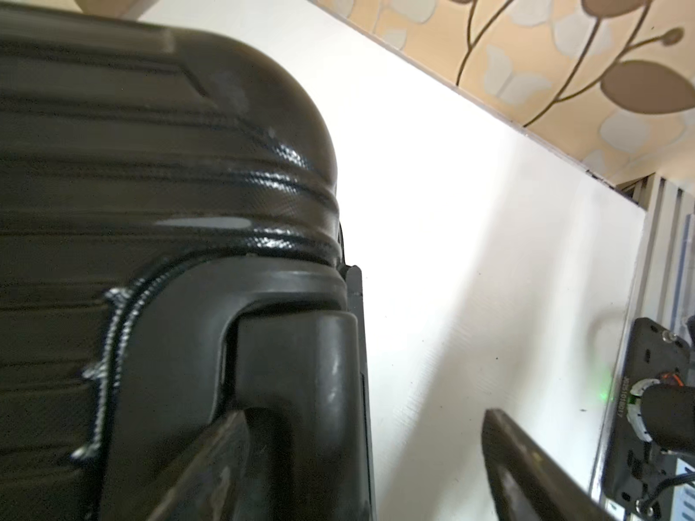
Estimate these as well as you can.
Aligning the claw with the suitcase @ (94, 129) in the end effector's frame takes 81 millimetres left and 81 millimetres up.
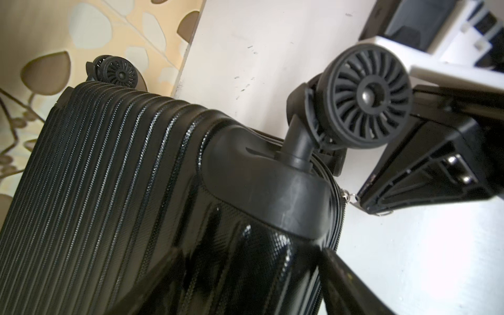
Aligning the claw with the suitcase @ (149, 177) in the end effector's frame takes 71 millimetres left and 20 millimetres up.
